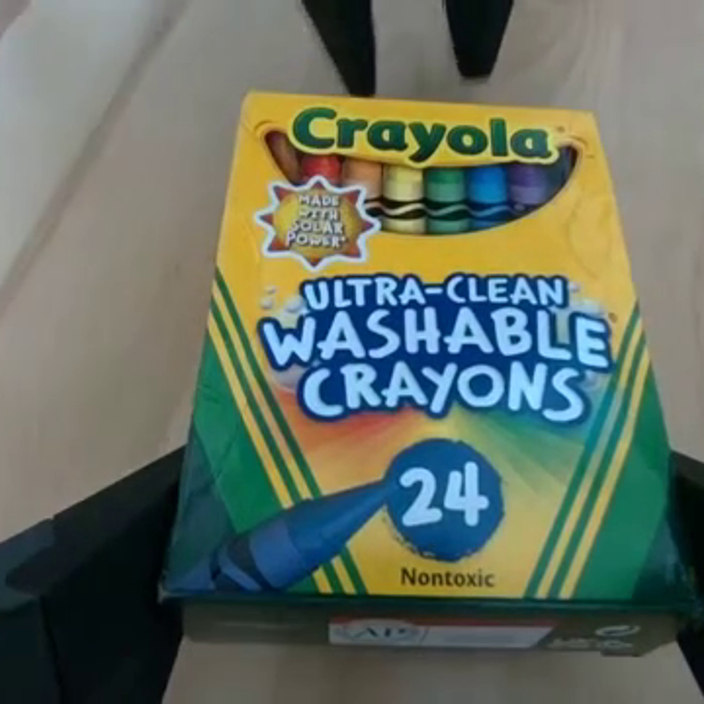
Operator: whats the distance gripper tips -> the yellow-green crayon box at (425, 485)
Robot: Approximately 2.5 cm.
